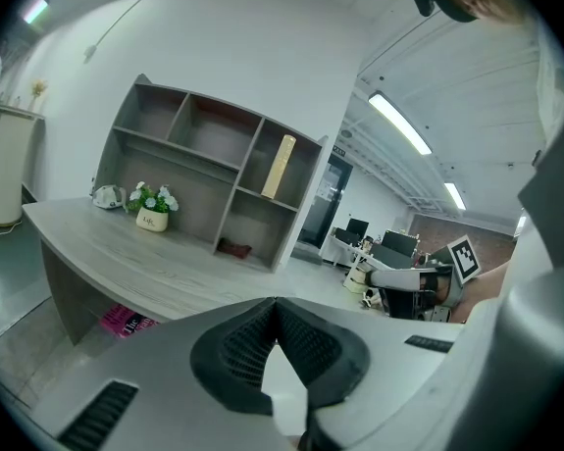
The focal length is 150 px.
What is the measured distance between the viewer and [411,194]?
3.608 m

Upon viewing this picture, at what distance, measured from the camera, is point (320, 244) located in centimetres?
380.9

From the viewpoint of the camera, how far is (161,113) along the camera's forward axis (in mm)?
457

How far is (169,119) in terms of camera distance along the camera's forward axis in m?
0.476

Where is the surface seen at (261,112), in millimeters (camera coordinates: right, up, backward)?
(-95, 528, -581)

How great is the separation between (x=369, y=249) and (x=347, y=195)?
4.987 ft

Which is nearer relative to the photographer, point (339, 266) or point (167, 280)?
point (167, 280)

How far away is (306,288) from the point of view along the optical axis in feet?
7.121

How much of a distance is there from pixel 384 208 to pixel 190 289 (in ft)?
15.709

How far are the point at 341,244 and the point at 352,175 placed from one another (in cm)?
177.2

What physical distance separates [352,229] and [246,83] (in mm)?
3329

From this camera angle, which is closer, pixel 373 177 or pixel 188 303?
pixel 188 303

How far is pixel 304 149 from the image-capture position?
612 mm

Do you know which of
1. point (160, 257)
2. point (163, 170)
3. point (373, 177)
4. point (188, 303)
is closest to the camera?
point (188, 303)

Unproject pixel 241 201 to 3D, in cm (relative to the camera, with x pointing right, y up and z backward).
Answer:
(-18.0, 10.7, -64.1)

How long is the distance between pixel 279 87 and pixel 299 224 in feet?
2.305

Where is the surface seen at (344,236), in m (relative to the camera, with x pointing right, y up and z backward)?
(1.441, -0.265, -3.258)

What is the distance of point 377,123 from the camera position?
1835 mm

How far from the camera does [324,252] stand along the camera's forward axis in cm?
376.7

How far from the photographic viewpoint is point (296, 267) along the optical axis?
2900mm

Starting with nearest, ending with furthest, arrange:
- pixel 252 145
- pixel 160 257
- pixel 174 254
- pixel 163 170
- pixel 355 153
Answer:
pixel 160 257 → pixel 174 254 → pixel 252 145 → pixel 163 170 → pixel 355 153

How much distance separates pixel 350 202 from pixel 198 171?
3.720 m

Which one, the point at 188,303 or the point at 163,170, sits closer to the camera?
the point at 188,303
